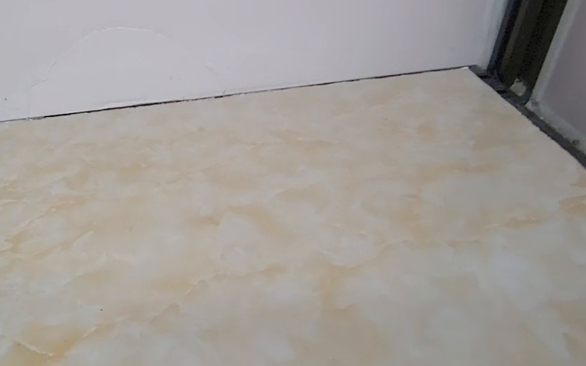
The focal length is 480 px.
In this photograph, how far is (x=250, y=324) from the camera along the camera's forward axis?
245 millimetres

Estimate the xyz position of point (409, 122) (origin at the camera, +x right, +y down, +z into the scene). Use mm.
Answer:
(78, -39, 417)

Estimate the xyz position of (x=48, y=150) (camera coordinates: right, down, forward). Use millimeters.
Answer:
(-204, -29, 373)

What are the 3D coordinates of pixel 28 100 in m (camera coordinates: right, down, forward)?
(-0.271, -0.085, 0.456)

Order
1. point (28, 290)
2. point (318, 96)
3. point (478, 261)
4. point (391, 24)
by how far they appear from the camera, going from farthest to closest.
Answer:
point (391, 24), point (318, 96), point (478, 261), point (28, 290)

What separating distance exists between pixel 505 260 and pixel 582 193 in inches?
3.18

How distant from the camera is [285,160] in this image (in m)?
0.371

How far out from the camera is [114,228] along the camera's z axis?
0.298 meters

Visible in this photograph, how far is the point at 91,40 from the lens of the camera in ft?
1.482

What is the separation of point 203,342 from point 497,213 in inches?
7.50

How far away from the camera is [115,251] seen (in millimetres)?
280

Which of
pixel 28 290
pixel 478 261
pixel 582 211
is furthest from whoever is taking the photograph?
pixel 582 211

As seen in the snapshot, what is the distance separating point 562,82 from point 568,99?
1.6 cm

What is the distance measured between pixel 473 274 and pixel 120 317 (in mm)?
185

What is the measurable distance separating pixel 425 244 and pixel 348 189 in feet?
0.204

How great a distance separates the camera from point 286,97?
454 millimetres

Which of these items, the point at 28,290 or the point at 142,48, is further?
the point at 142,48

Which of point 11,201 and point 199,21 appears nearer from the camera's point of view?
point 11,201

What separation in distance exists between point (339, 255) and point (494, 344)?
81 mm

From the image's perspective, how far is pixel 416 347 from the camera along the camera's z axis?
0.244 meters

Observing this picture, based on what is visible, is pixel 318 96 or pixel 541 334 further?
pixel 318 96

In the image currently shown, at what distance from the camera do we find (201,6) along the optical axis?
1.533 feet

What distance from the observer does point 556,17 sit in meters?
0.511
